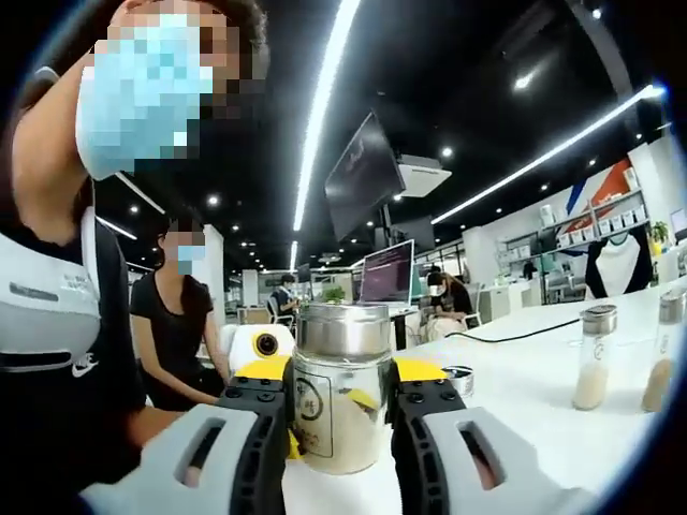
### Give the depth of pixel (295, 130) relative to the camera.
2572 mm

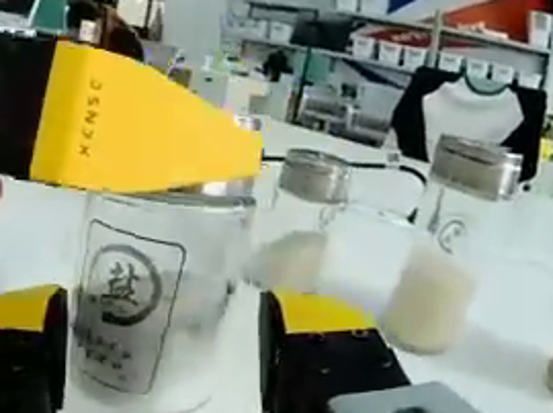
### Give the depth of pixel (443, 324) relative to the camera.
235 mm

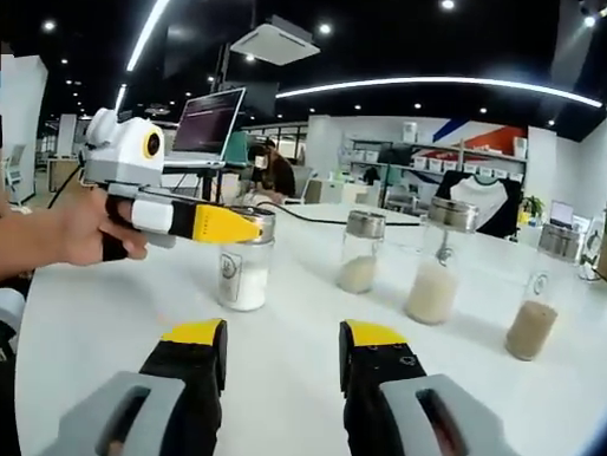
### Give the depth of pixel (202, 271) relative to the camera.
276 mm

